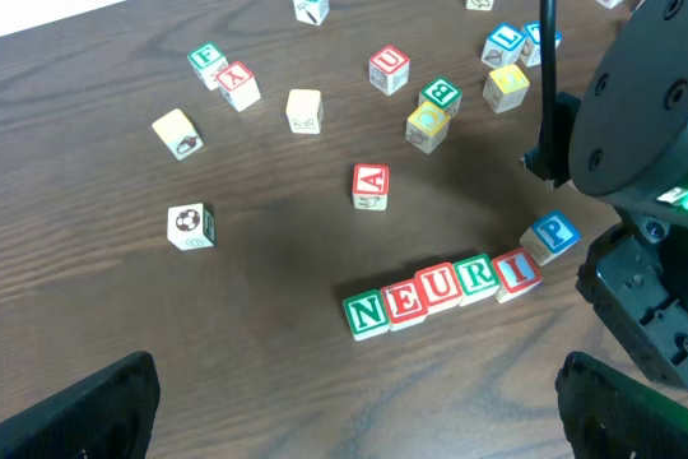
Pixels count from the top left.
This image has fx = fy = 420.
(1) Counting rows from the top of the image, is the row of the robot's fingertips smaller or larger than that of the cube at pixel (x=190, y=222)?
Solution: The row number is larger for the robot's fingertips.
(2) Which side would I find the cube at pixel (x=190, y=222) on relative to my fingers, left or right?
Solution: Going by the photo, left.
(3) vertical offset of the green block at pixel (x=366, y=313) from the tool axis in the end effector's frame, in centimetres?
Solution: Go 12.2 centimetres down.
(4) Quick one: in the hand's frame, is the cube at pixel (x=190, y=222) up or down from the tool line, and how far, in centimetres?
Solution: Move the gripper 7.5 centimetres down.
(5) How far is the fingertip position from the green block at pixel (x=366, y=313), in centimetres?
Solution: I estimate 22.1 centimetres.
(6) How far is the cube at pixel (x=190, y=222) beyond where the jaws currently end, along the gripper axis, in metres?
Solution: 0.245 metres in the pointing direction.
